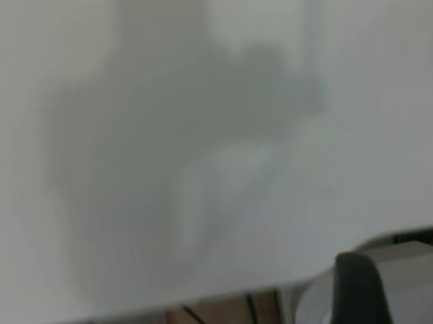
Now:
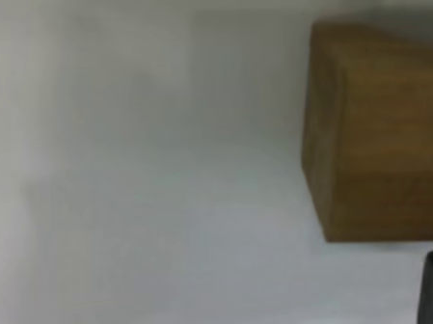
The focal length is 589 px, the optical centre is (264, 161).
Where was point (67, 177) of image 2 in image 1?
out of view
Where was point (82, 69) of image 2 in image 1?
out of view
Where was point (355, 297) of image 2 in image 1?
out of view
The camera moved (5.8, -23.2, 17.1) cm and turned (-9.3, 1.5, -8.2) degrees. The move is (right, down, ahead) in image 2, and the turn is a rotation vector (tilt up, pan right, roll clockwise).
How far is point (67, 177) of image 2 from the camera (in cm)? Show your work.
Same point in image 1: out of view, so can't triangulate
Estimated depth ≈ 13.0 cm
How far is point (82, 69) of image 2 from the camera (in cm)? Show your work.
Same point in image 1: out of view, so can't triangulate
Estimated depth ≈ 12.0 cm
